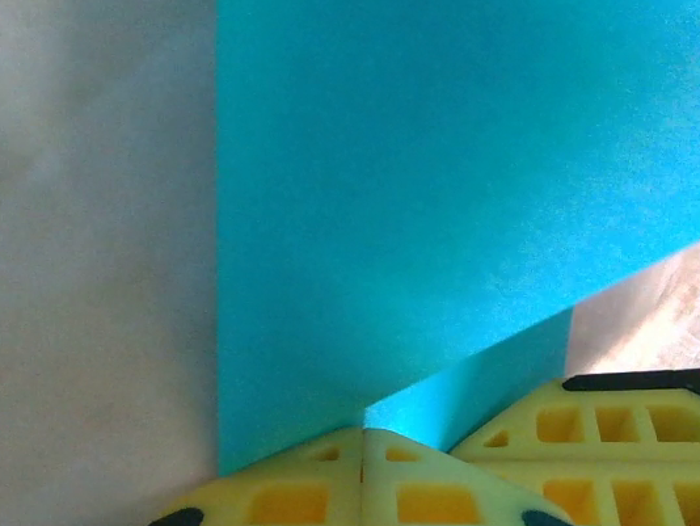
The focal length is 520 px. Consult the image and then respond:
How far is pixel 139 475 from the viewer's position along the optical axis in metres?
0.066

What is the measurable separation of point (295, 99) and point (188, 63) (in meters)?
0.012

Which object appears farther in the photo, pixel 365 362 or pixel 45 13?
pixel 365 362

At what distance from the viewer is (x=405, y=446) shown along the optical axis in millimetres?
82

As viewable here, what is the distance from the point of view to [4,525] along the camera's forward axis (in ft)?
0.185

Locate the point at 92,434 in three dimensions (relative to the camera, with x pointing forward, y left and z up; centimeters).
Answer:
(5.9, 3.0, -2.0)

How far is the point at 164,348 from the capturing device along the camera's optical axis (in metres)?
0.061

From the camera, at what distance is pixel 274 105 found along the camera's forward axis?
0.181 feet

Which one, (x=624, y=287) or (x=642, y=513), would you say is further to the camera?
(x=624, y=287)

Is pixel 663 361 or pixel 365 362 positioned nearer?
pixel 365 362

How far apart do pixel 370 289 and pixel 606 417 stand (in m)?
0.075

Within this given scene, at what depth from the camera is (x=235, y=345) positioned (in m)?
0.066

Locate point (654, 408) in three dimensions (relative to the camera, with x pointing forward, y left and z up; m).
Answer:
(0.112, -0.068, -0.032)

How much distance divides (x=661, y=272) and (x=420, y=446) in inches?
5.52

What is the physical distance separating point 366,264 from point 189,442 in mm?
34

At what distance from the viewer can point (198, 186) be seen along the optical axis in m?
0.055

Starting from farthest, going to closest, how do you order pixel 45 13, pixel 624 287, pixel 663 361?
pixel 663 361 → pixel 624 287 → pixel 45 13

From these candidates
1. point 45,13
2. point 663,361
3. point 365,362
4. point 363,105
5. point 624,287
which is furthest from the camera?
point 663,361

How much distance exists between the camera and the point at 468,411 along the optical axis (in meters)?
0.115

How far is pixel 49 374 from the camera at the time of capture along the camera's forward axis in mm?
53

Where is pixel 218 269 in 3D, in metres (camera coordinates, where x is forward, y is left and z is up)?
(0.061, 0.015, -0.001)

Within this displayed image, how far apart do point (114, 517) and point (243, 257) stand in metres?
0.038

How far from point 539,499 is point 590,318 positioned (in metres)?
0.096
